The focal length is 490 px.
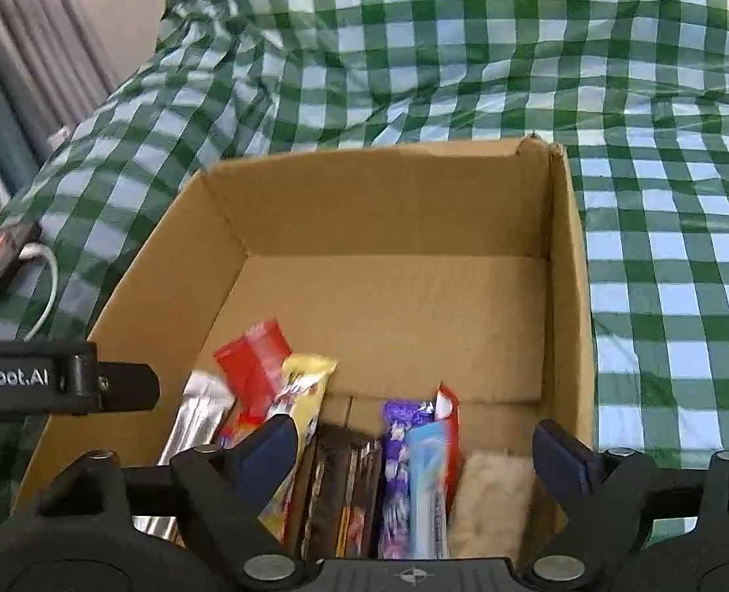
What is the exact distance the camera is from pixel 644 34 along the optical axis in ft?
1.419

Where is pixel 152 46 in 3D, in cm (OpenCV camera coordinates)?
(-44.2, -50.5, 84.1)

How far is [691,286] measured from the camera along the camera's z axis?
32.9cm

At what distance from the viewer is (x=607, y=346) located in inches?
12.68

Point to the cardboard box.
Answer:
(563,278)

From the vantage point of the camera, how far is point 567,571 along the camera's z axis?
0.171 ft

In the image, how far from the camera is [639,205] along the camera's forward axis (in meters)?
0.399

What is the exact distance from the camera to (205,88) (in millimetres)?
521

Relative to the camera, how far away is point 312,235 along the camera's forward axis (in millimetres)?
408

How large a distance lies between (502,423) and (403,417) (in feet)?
0.195

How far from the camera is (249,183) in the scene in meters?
0.379

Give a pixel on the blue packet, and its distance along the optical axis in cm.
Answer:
(430, 488), 23.8 cm

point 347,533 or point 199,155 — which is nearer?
point 347,533

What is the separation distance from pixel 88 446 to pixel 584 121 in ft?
1.829

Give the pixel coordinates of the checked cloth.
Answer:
(714,185)

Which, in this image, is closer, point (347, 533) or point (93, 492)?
point (93, 492)

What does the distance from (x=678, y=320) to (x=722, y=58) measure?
0.358m

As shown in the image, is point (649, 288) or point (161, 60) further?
point (161, 60)

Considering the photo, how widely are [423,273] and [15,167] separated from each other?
77.0 centimetres

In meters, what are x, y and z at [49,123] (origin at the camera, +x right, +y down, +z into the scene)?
(-0.569, -0.306, 0.706)
